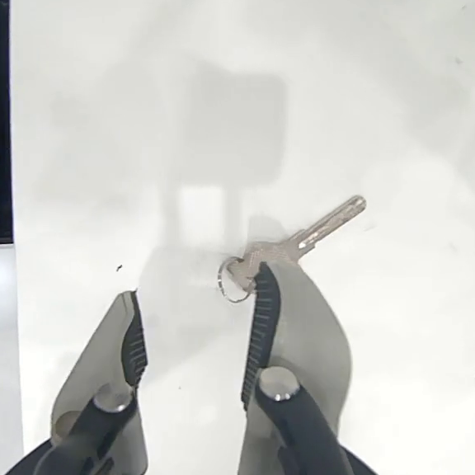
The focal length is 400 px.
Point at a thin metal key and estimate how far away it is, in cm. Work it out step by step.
Position in the image: (296, 246)
Edges: (233, 280), (358, 195)
Apparent size = sqrt((358 - 233)**2 + (280 - 195)**2) = 151 px
Actual size ~ 6.5 cm
Distance = focal length * actual size / apparent size = 400 * 6.5 / 151 = 17.2 cm
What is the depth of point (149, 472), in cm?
22.7
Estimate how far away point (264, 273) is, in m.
0.119
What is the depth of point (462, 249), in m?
0.172
